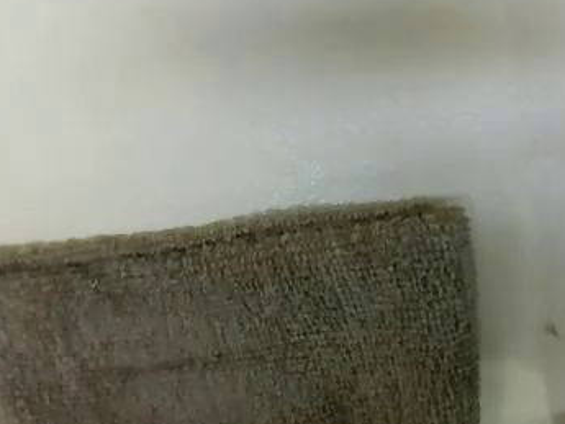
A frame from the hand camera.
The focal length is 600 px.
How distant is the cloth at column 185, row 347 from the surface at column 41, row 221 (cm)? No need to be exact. My estimate is 5 cm.
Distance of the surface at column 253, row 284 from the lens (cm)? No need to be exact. It's 13 cm away.
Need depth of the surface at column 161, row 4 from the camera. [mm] The camera is 131 mm from the surface at column 161, row 4.
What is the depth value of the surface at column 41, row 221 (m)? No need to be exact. Close to 0.14 m.
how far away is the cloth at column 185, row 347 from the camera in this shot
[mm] I'd say 136 mm.
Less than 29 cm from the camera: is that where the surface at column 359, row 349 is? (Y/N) Y
